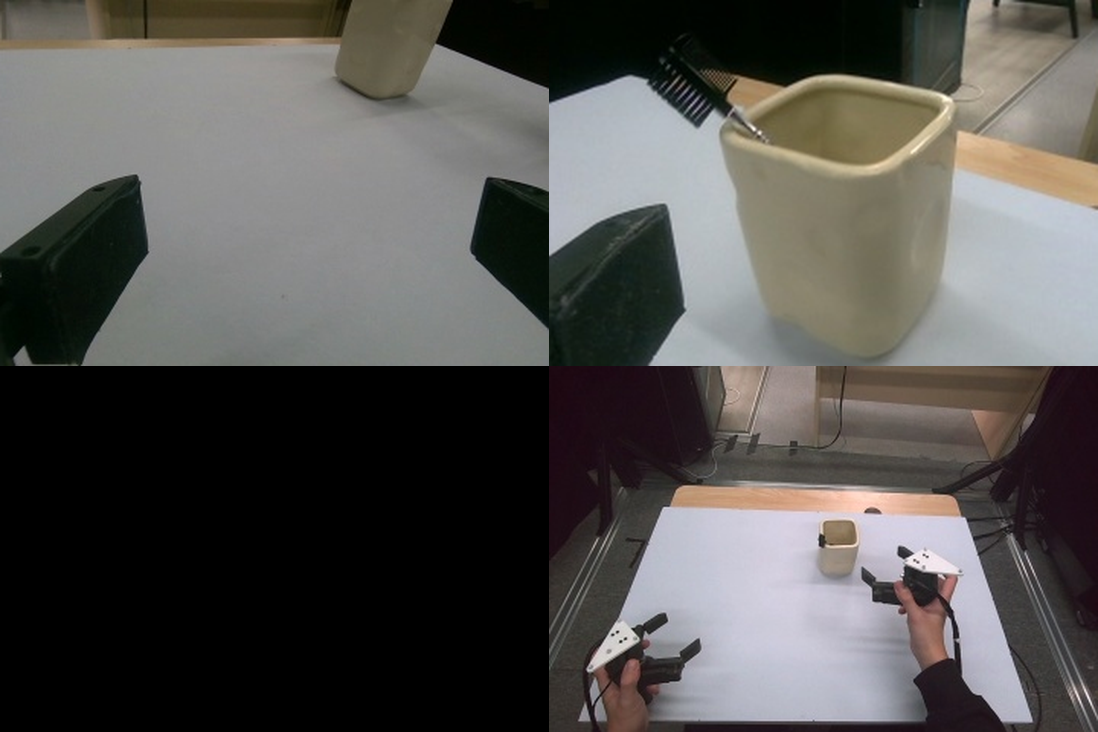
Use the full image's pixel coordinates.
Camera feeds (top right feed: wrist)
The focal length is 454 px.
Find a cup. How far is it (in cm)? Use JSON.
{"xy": [847, 219], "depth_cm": 16.4}
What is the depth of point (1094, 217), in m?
0.30
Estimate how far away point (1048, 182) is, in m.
0.38
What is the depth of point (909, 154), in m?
0.16
